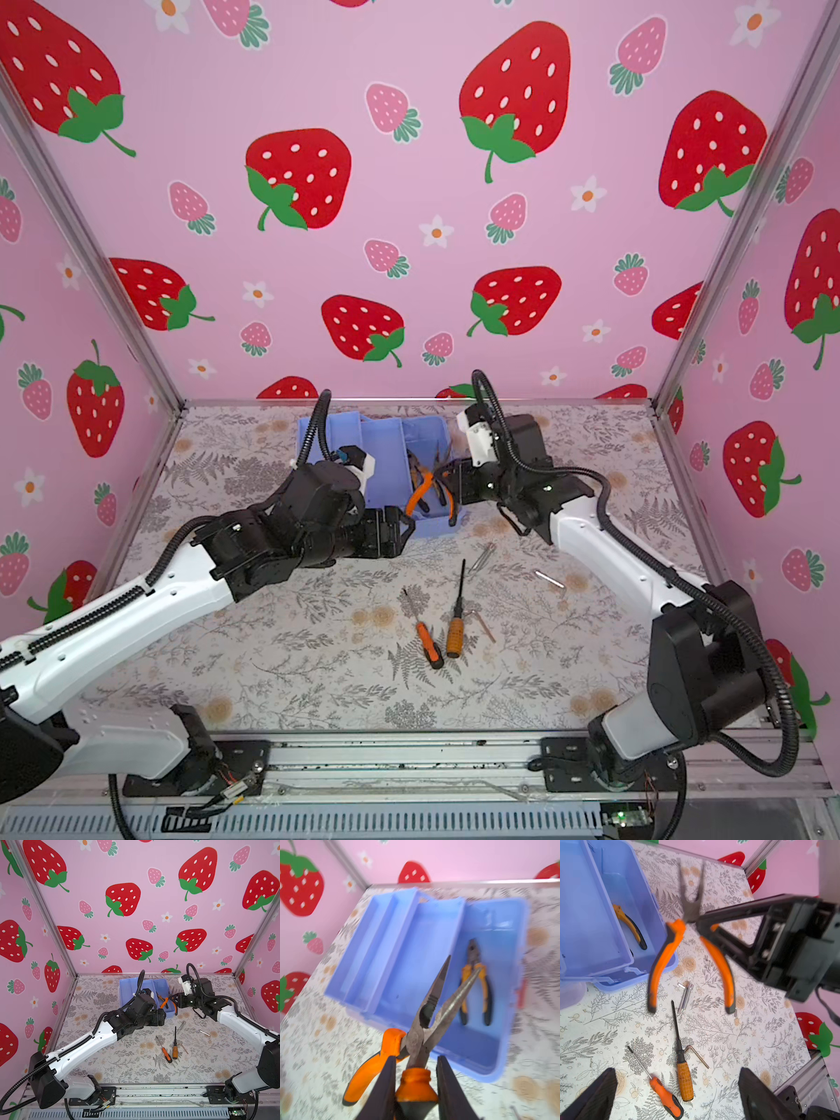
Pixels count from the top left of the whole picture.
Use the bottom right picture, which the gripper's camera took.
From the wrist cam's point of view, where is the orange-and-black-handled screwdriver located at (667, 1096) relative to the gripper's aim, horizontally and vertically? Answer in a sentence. Pointing the fingers straight at the orange-and-black-handled screwdriver located at (667, 1096) calls for a shift of 18 mm left and 214 mm down.
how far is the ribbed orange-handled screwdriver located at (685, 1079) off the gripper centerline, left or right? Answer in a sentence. In the left-right direction, the ribbed orange-handled screwdriver located at (685, 1079) is displaced from the claw by 17 mm right.
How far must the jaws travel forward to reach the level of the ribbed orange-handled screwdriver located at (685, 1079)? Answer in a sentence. The along-axis distance from the fingertips to the ribbed orange-handled screwdriver located at (685, 1079) works out to 137 mm.
